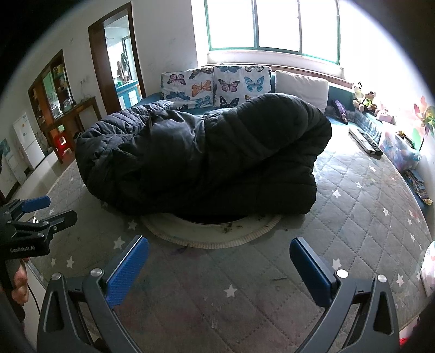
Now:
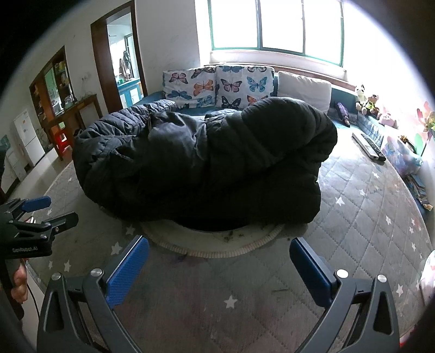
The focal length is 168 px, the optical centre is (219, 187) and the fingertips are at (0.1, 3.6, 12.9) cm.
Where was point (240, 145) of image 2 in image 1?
[235, 140]
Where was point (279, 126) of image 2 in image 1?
[272, 120]
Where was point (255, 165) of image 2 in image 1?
[251, 159]
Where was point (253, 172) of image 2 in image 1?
[249, 167]
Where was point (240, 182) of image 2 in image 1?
[237, 175]
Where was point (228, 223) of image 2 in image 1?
[227, 216]
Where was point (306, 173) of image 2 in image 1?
[301, 166]
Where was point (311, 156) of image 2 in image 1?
[305, 150]
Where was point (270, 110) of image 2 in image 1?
[263, 105]
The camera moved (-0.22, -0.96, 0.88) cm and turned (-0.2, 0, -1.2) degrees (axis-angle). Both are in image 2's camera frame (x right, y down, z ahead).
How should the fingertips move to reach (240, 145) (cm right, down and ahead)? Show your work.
Match in image 1: (235, 140)
Lens distortion: small
Without the rotation = (235, 140) rotated by (0.2, 0, 1.2) degrees = (236, 140)
Parallax in y = 140 - 145 = -5 px, too small to triangulate
Estimated depth ~ 16.2 cm
Right of the camera ~ 2.0 cm
Down from the camera ~ -4.2 cm
Offset = (right, down, depth) - fingertips = (2.0, -4.2, 16.2) - (0.1, 3.6, 12.9) = (1.9, -7.8, 3.3) cm
Between the fingers? no
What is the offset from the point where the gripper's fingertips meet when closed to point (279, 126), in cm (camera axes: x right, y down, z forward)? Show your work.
Match in image 1: (272, 120)
Lens distortion: small
Without the rotation = (272, 120) rotated by (0.2, 0, 1.2) degrees = (273, 120)
Parallax in x = 273 - 279 = -6 px, too small to triangulate
Estimated depth ~ 14.9 cm
Right of the camera ~ 5.9 cm
Down from the camera ~ -5.9 cm
Offset = (right, down, depth) - fingertips = (5.9, -5.9, 14.9) - (0.1, 3.6, 12.9) = (5.8, -9.5, 2.0) cm
Between the fingers? no
